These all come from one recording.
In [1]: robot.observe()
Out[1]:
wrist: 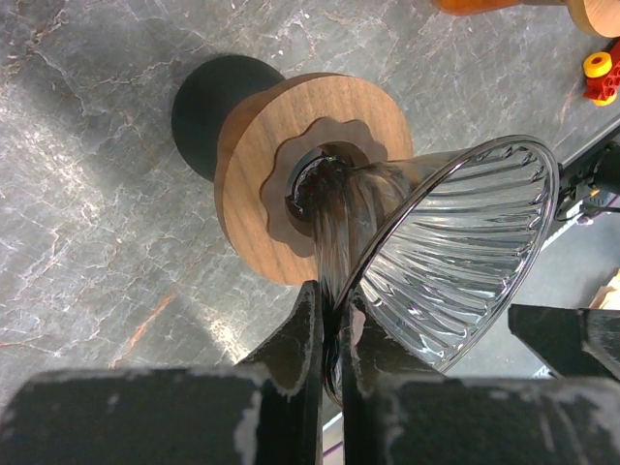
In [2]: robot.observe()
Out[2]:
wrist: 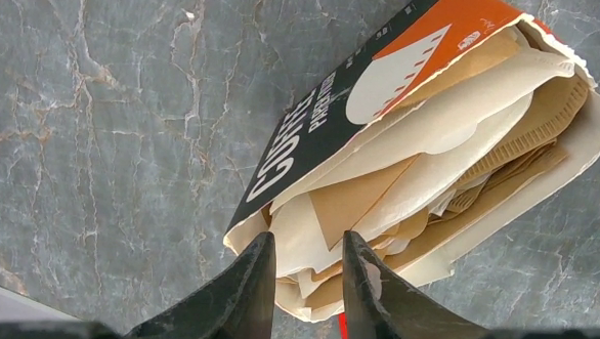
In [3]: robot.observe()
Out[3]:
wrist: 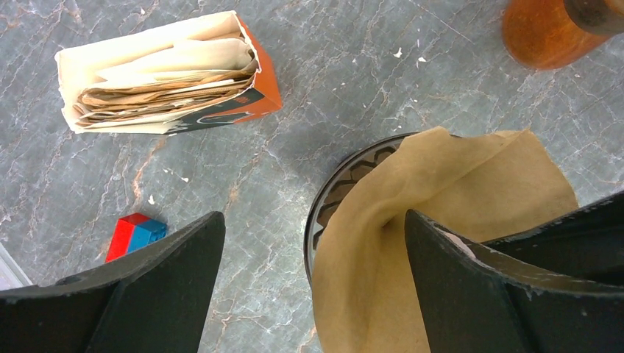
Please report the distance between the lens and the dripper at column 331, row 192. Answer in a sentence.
The dripper at column 331, row 192 sits 0.151 meters from the camera.

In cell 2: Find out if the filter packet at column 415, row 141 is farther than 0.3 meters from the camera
Nope

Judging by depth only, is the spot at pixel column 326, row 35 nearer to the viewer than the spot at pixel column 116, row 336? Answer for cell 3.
Nope

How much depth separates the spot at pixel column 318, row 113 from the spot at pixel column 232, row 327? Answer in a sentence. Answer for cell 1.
Seen from the camera, the spot at pixel column 232, row 327 lies further off than the spot at pixel column 318, row 113 by about 0.217 meters.

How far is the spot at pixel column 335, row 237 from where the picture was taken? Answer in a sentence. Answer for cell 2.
Seen from the camera, the spot at pixel column 335, row 237 lies at a depth of 0.162 meters.

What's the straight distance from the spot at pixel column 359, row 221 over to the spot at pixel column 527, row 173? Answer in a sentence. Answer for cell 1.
distance from the spot at pixel column 359, row 221 to the spot at pixel column 527, row 173 is roughly 0.070 meters

